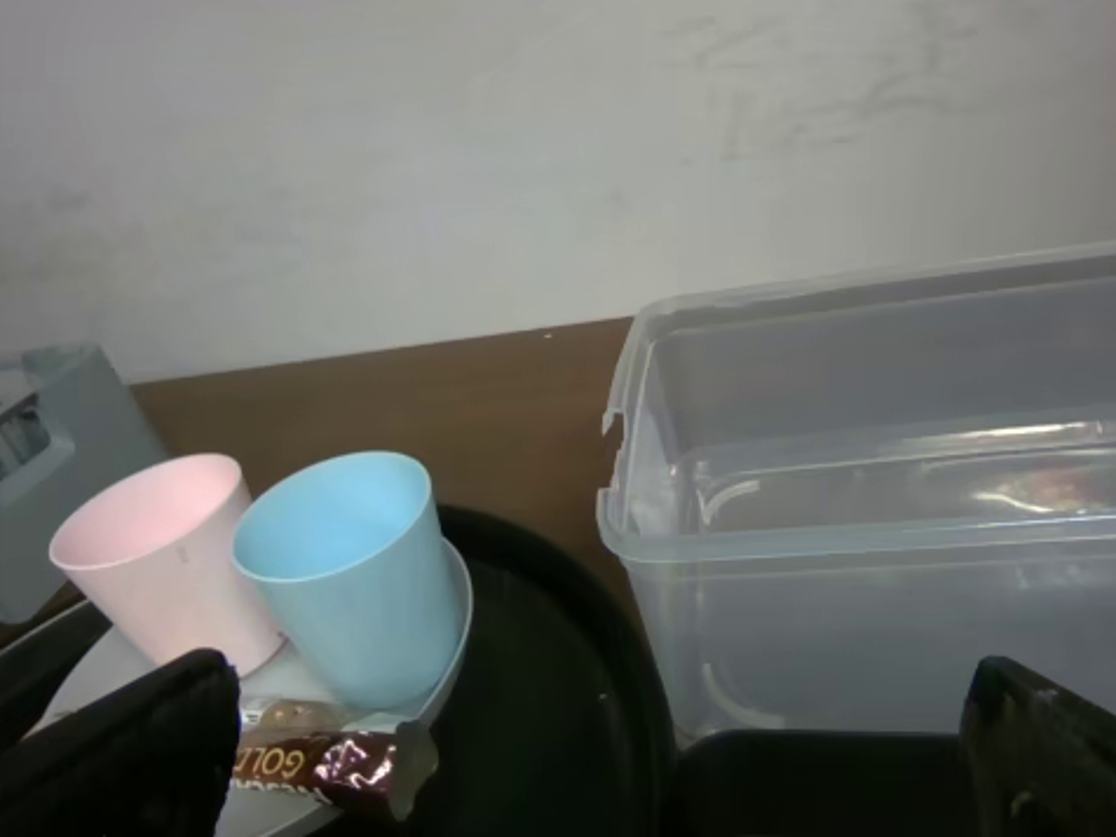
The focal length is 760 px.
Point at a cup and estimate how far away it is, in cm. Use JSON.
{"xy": [392, 650], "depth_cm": 27.6}
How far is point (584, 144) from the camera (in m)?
0.568
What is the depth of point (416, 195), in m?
0.601
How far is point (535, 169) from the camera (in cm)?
58.1
